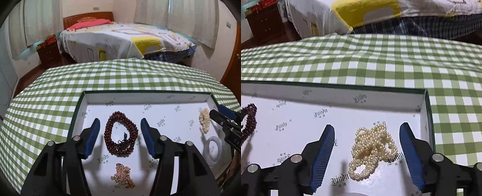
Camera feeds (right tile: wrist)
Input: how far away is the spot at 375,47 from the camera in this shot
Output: 33.2cm
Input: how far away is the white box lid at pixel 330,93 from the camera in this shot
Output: 19.0cm
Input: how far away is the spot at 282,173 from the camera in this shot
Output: 6.5cm
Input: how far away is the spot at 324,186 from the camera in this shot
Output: 13.3cm
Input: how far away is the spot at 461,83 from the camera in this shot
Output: 20.1cm
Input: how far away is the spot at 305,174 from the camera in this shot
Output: 7.0cm
